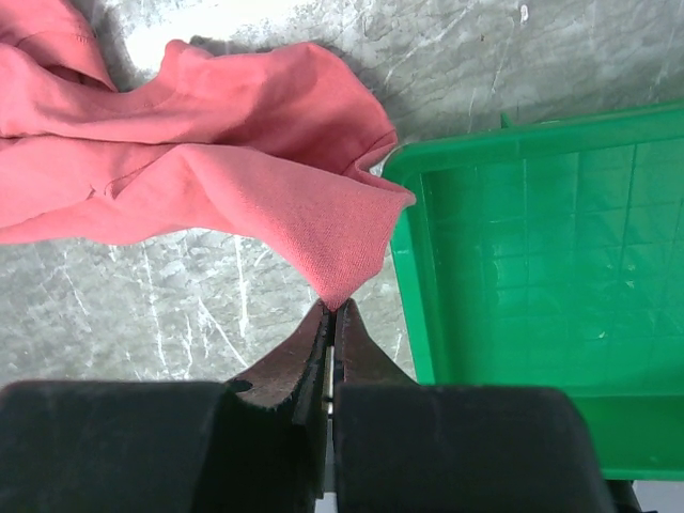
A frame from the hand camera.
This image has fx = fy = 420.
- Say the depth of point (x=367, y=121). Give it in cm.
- 22.2 cm.
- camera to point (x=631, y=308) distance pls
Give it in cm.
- 27.8 cm.
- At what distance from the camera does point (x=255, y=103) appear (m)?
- 0.216 m.
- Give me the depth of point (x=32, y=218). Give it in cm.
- 27.3 cm.
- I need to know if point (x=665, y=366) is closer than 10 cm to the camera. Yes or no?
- No.
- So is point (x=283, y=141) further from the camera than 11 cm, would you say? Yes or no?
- Yes.
